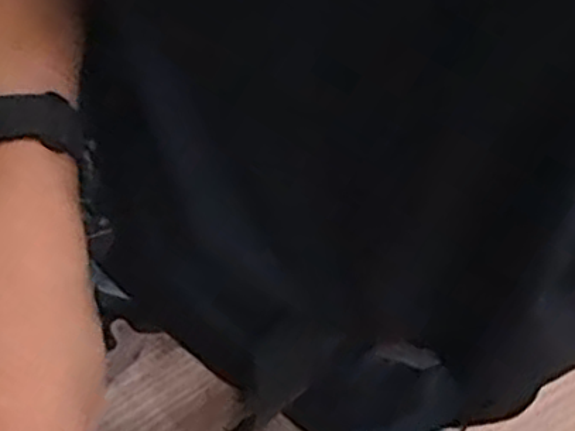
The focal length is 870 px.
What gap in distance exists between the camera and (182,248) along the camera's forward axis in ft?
1.356

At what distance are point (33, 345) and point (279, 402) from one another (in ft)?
0.540

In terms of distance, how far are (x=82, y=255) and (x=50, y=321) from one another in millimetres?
31

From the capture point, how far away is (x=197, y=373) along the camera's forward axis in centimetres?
99.3

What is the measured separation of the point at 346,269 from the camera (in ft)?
1.153

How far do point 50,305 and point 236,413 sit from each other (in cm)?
67.5

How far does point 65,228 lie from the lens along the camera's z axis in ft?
1.185

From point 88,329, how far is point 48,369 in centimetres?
2.4

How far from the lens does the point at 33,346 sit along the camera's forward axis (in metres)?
0.352

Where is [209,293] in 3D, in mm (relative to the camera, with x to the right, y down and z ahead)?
(-39, 38, 427)

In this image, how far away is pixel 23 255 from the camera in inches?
13.88

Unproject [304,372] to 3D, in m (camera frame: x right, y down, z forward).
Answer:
(0.008, 0.081, 0.452)

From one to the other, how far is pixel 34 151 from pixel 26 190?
0.056 feet

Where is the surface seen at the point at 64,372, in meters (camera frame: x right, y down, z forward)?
(-0.094, 0.067, 0.358)

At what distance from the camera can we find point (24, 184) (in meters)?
0.355

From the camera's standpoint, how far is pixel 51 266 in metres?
0.357

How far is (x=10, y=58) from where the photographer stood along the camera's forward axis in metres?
0.373
